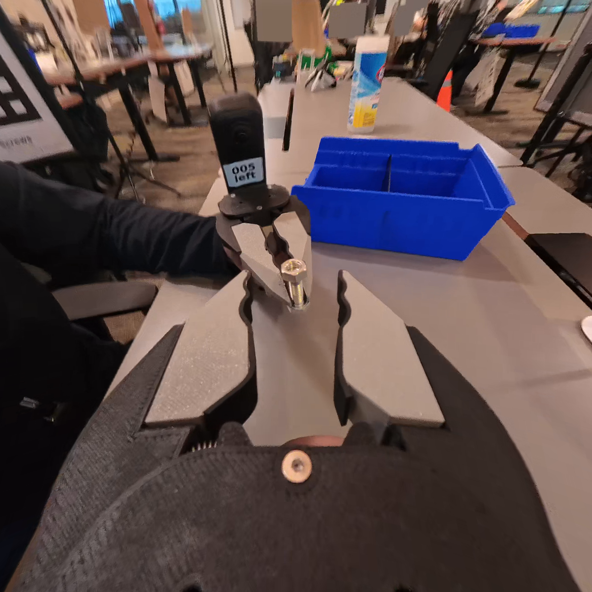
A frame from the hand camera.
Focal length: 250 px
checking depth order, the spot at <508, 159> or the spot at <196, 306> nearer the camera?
Comparing the spot at <508, 159> and the spot at <196, 306>, the smaller distance from the camera belongs to the spot at <196, 306>.

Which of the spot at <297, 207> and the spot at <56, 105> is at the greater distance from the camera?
In terms of distance to the camera, between the spot at <297, 207> and the spot at <56, 105> the larger belongs to the spot at <56, 105>.

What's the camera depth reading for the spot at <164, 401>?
The spot at <164, 401> is at a depth of 6.6 cm.

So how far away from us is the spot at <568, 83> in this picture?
The range from the camera to the spot at <568, 83> is 69.0 cm.

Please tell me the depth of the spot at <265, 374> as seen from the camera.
Looking through the camera, the spot at <265, 374> is about 27.5 cm away.

